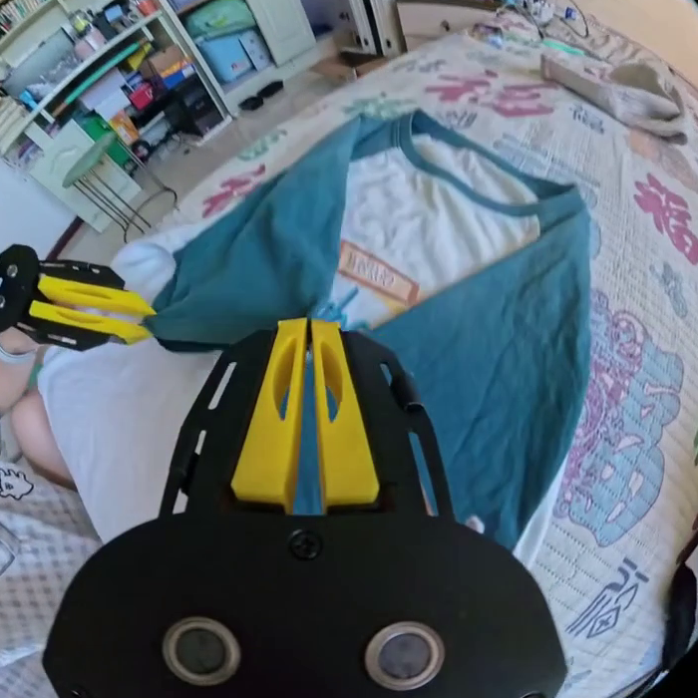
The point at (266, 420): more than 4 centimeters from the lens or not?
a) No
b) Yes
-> b
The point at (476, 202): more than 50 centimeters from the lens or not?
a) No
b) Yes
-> a
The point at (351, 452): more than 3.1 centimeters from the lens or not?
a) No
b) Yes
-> b
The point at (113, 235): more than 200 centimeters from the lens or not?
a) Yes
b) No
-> b
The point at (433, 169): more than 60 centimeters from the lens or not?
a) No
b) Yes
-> a
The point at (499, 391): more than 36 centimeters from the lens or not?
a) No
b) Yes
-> a
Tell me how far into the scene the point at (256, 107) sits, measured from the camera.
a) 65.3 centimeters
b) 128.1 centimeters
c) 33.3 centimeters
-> b
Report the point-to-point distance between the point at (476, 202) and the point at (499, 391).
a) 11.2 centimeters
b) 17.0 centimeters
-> b
